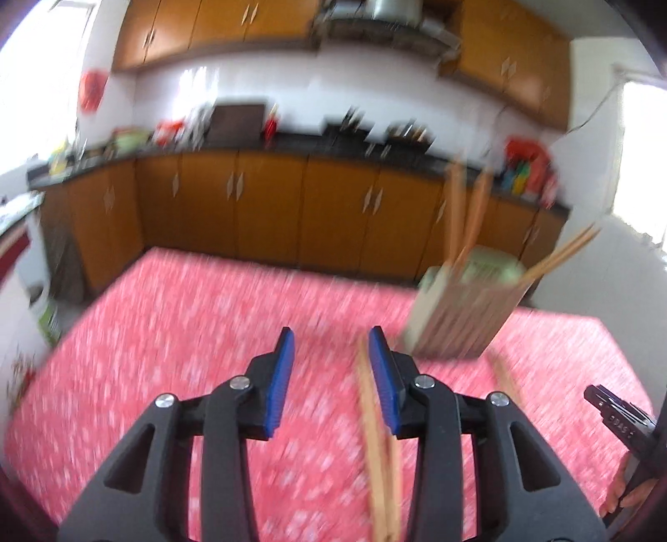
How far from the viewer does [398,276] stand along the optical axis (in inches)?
64.04

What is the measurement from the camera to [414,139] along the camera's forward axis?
135.0cm

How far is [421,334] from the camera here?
292mm

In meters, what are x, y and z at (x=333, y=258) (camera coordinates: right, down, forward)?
(0.005, -0.085, 1.565)

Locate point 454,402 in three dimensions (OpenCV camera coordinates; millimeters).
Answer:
(38, 40, 66)

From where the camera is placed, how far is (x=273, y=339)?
0.326 meters

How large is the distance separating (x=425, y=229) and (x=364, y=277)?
49.1 cm

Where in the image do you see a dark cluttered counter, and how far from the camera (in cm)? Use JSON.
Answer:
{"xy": [334, 142], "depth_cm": 144.6}

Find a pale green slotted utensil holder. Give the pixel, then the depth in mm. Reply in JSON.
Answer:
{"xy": [459, 313], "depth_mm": 272}

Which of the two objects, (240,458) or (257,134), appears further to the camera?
(257,134)

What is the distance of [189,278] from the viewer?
1.319ft

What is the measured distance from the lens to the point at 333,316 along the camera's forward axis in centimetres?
38.4

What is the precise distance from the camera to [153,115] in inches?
59.46

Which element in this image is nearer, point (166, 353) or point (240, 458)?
point (240, 458)

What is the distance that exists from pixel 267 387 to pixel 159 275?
17.04 inches

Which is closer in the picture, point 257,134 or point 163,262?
point 163,262

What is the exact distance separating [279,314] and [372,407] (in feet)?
0.619

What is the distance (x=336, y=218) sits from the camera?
4.681ft

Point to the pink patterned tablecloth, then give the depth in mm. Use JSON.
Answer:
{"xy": [188, 334], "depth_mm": 302}

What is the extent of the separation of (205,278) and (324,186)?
1.050 m
